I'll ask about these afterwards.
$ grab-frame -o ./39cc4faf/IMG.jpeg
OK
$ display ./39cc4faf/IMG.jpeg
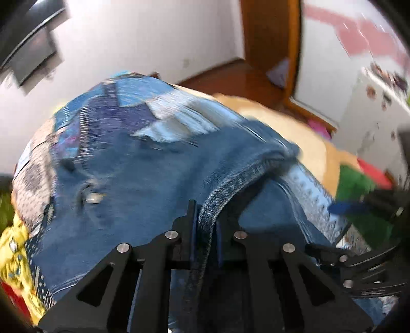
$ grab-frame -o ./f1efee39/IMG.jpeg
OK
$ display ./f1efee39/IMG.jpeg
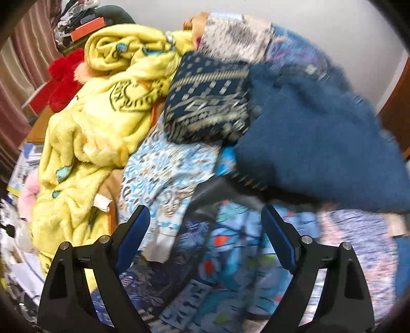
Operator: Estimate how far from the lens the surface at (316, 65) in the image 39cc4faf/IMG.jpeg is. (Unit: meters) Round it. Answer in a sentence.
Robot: That's 0.65 metres.
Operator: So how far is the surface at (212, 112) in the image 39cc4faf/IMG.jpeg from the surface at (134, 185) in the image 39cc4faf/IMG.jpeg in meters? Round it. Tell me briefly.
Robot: Just about 0.20 metres.
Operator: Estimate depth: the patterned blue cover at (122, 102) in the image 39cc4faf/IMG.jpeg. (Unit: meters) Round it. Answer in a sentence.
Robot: I'd estimate 0.42 metres.
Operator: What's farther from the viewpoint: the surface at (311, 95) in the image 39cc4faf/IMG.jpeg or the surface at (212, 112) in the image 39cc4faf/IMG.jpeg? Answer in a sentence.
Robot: The surface at (311, 95) in the image 39cc4faf/IMG.jpeg is farther.
